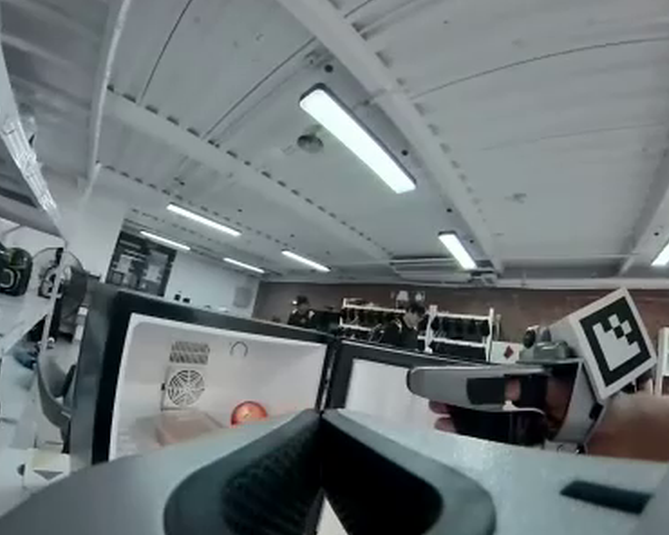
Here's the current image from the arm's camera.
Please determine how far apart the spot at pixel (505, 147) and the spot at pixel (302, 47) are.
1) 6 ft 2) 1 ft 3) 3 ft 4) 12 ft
1
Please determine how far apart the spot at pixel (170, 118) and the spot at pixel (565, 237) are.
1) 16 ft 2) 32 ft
1
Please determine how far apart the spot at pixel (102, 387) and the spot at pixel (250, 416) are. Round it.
1 ft.
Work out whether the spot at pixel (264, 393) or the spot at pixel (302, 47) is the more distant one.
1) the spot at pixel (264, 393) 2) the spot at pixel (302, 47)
2
